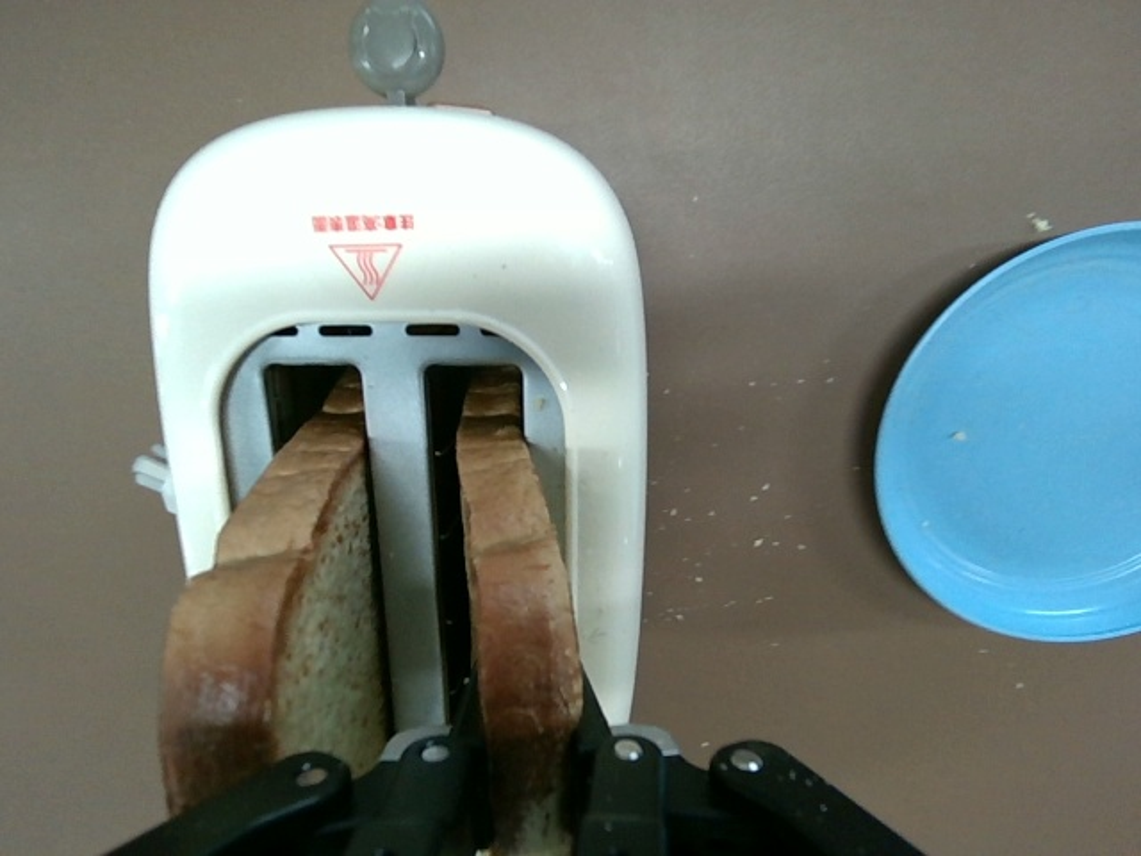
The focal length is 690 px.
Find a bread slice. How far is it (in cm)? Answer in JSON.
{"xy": [525, 641], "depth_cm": 12.3}
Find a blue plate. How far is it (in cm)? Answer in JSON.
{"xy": [1008, 453], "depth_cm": 33.2}
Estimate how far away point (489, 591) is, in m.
0.13
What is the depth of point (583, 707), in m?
0.13
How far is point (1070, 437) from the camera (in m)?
0.33
